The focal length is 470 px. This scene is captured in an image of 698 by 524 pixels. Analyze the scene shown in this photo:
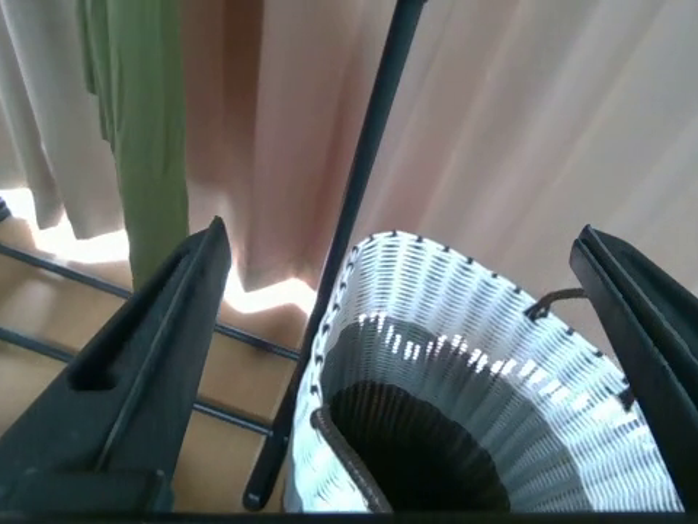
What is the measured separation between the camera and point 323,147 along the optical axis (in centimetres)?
72.4

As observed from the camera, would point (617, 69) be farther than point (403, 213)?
No

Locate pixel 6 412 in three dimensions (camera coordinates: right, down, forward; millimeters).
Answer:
(-536, 236, 751)

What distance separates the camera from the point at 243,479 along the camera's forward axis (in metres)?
0.779

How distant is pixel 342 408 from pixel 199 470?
255 mm

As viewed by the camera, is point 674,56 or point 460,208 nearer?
point 674,56

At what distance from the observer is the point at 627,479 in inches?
19.56

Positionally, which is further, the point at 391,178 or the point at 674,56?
the point at 391,178

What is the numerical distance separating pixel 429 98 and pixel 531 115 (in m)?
0.136

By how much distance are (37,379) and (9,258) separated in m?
0.249

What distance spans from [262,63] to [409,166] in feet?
0.817

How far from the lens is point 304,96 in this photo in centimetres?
65.0

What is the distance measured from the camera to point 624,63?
21.15 inches

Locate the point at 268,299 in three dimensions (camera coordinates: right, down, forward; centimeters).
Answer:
(-16.5, 7.7, 98.7)

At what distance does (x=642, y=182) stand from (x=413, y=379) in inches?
17.92

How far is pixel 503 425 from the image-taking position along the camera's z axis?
0.663 metres

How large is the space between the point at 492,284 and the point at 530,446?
9.60 inches

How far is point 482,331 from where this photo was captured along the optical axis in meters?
0.619

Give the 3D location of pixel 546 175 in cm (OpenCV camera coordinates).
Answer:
(29.1, -12.8, 67.9)

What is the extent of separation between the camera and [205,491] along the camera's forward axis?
757 mm

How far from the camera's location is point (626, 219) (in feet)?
2.374
